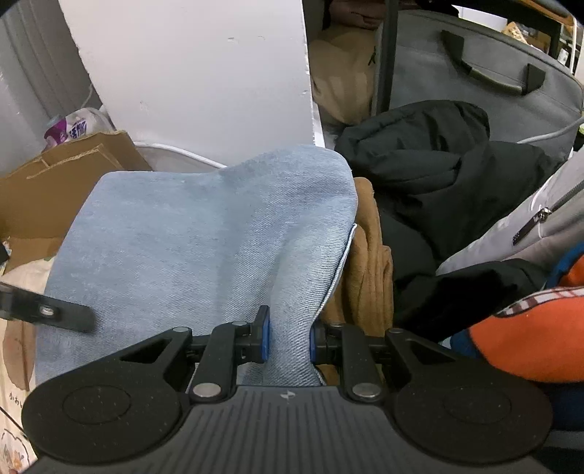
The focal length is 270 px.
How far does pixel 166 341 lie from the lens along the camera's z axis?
3.08 inches

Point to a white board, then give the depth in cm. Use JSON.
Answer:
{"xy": [200, 73], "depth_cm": 23.0}

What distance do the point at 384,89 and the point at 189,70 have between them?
10.75 inches

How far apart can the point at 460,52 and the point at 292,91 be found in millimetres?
288

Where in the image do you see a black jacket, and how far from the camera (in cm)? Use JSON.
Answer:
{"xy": [438, 182], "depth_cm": 23.8}

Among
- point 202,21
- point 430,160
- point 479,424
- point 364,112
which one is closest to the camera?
point 479,424

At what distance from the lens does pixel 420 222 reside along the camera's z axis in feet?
0.841

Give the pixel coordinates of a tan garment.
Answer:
[369,263]

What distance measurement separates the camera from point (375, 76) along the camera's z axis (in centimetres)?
37.2

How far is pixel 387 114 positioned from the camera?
30.0 centimetres

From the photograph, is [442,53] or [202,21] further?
[442,53]

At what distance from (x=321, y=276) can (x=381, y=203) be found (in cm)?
18.6

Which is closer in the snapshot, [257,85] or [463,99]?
[257,85]

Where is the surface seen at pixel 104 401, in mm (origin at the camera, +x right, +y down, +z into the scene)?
(-43, 36, 43)

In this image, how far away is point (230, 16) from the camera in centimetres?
18.2

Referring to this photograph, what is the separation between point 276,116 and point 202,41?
12.2 cm

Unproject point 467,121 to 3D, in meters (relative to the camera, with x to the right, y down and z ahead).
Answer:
(0.261, -0.180, 0.301)

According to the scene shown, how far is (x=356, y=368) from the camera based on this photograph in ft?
0.212

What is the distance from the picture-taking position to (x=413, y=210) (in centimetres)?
25.4

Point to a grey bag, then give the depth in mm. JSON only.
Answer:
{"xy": [474, 73], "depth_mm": 275}

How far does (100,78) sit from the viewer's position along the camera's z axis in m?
0.209
